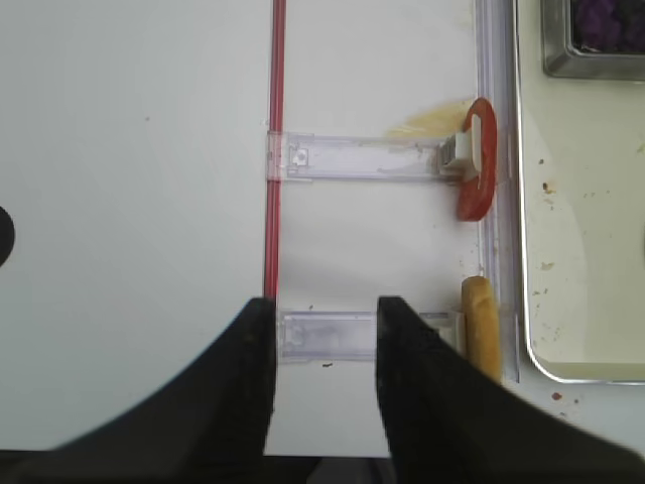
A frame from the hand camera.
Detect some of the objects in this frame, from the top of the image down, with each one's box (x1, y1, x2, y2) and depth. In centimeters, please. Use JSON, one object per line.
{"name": "metal container", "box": [541, 0, 645, 81], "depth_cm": 37.6}
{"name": "red strip", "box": [264, 0, 286, 298], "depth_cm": 39.0}
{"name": "purple food", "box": [570, 0, 645, 53], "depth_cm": 37.0}
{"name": "white plastic tray", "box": [517, 2, 645, 382], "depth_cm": 38.8}
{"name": "red oval object", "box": [458, 98, 497, 221], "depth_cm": 34.2}
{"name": "black round object", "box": [0, 207, 15, 266], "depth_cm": 37.1}
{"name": "yellow bread stick", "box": [462, 276, 502, 383], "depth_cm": 28.8}

